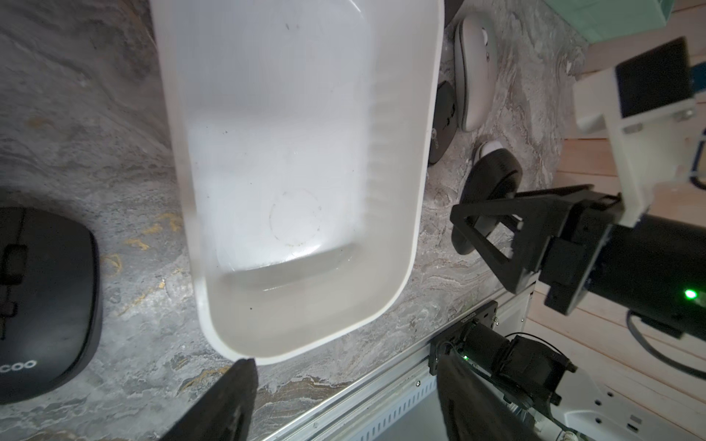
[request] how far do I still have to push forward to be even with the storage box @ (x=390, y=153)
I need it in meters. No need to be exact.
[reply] 0.15 meters from the fingertips.
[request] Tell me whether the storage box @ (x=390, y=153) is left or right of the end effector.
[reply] Right, as far as I can tell.
